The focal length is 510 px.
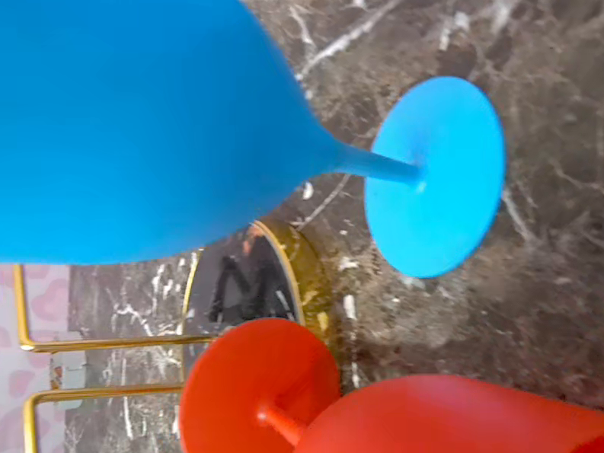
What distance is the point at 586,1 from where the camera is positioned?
158mm

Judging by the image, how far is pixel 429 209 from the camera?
201mm

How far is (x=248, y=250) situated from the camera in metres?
0.291

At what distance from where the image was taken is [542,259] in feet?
0.523

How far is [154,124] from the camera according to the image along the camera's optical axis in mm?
113

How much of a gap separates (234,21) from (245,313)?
18.4 cm

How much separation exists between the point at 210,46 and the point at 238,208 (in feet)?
0.123

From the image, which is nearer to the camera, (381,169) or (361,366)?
(381,169)

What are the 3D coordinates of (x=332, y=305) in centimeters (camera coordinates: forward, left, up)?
(25.3, -1.7, -3.8)

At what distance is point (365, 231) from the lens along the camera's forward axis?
9.34 inches

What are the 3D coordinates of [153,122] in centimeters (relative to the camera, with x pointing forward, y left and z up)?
(11.3, 2.9, 1.9)

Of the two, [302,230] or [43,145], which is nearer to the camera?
[43,145]

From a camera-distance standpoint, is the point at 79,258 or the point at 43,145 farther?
the point at 79,258

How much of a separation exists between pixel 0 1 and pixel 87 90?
1.7cm

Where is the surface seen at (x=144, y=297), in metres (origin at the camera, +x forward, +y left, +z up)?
(0.494, 0.141, -0.065)

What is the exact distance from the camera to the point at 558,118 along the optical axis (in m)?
0.161

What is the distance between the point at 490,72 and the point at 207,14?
112mm

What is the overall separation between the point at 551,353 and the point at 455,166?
0.075 meters

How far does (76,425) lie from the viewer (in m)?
0.682

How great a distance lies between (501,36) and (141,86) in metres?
0.133

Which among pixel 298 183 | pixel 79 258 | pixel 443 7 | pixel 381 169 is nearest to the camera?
pixel 79 258

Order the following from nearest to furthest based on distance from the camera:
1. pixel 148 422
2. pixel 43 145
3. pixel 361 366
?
pixel 43 145
pixel 361 366
pixel 148 422

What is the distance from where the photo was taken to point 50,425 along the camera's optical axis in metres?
0.799
